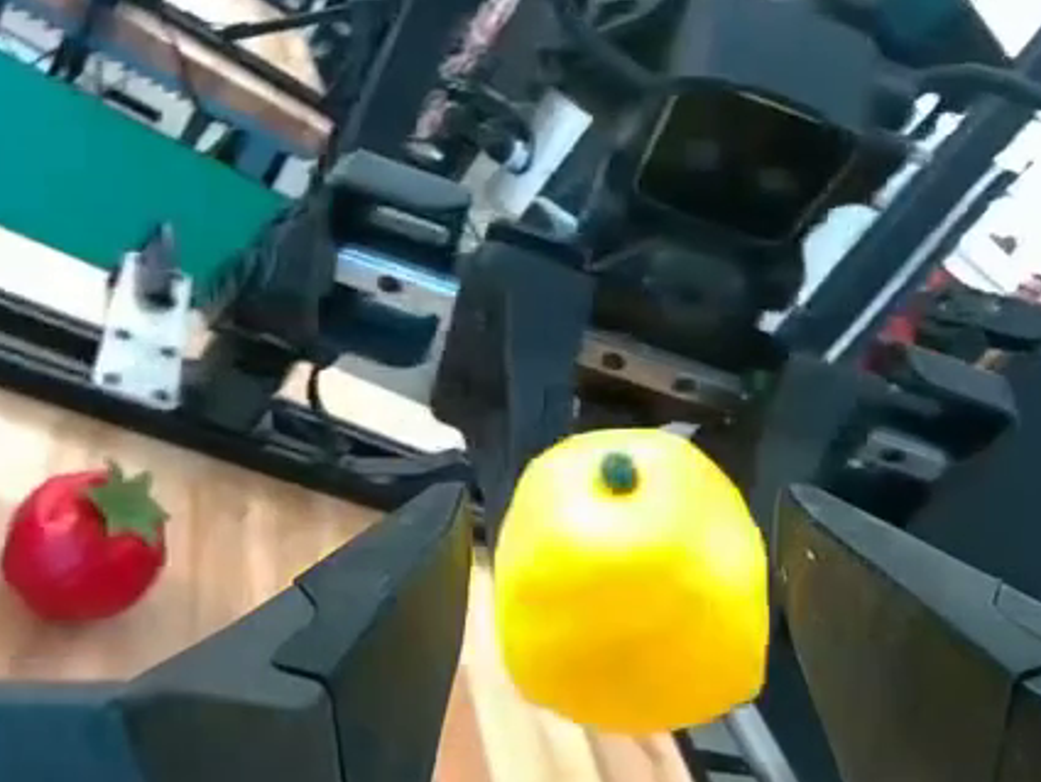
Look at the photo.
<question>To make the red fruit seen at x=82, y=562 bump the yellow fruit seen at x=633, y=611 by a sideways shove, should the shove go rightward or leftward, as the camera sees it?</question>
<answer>rightward</answer>
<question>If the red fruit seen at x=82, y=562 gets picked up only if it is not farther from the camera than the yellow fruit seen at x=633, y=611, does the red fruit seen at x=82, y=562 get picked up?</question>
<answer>no</answer>
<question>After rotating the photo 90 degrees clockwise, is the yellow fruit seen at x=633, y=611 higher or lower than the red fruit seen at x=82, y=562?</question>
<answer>lower</answer>
